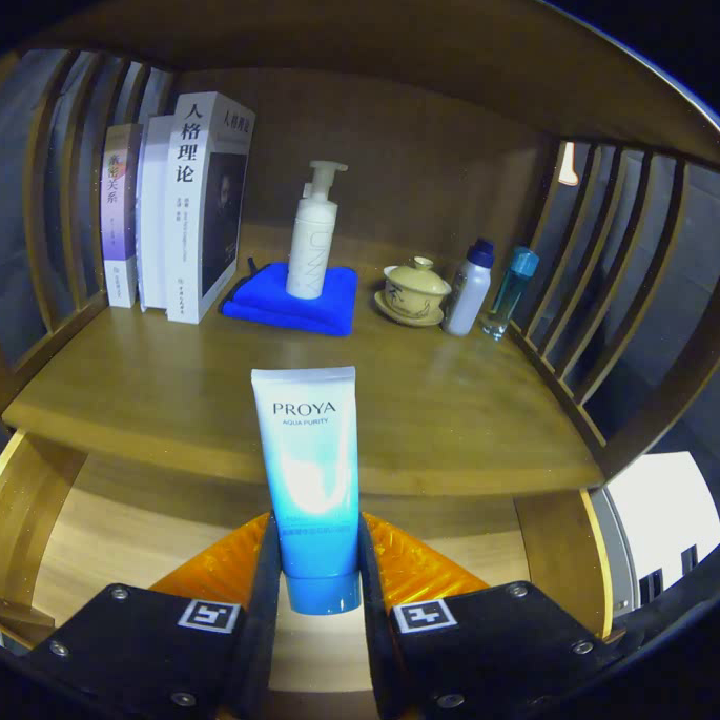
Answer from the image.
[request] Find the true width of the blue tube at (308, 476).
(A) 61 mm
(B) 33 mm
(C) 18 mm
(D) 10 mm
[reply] (B) 33 mm
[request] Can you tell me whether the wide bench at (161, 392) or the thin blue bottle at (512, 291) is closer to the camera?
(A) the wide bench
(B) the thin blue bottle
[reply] (A) the wide bench
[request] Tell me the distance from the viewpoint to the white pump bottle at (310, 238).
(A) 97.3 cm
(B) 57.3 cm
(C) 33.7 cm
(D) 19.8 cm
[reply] (C) 33.7 cm
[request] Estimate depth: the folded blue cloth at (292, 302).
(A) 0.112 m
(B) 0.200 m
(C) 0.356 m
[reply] (C) 0.356 m
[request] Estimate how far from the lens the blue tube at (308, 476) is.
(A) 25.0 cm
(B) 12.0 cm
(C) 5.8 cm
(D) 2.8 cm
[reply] (B) 12.0 cm
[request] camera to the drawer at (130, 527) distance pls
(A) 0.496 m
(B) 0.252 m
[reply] (B) 0.252 m
